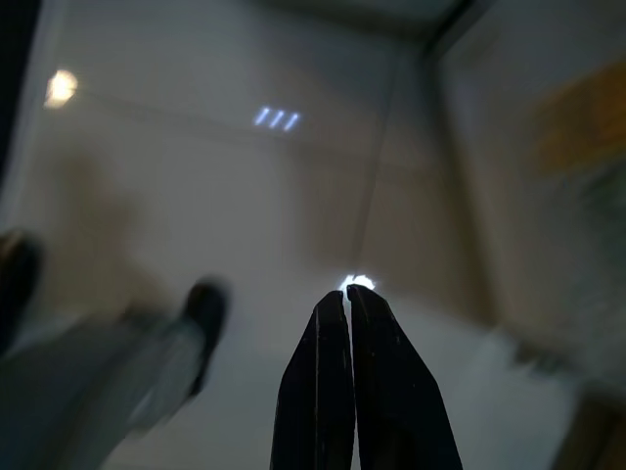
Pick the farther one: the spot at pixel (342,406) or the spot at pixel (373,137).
the spot at pixel (373,137)
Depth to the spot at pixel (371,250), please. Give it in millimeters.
roughly 661 mm
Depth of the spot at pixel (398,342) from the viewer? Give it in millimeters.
roughly 80 mm
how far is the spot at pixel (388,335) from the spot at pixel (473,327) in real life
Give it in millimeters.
roughly 705 mm
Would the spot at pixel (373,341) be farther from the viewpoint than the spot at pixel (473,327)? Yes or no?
no
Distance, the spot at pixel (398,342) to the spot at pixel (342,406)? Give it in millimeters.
roughly 18 mm
